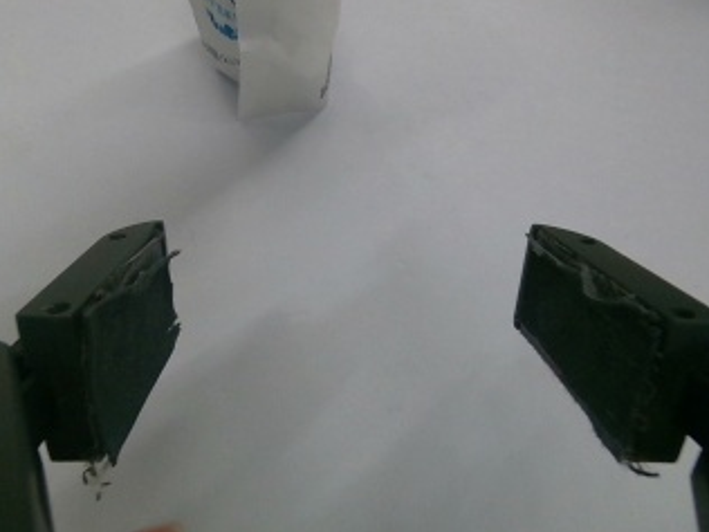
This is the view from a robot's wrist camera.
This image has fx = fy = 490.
the point at 66,214 ↔ the pouch located at 265,48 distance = 3.0 inches
depth order the point at 546,151 vs the point at 288,223 - farther = the point at 546,151
sensor-to-pouch located at 265,48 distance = 5.6 inches
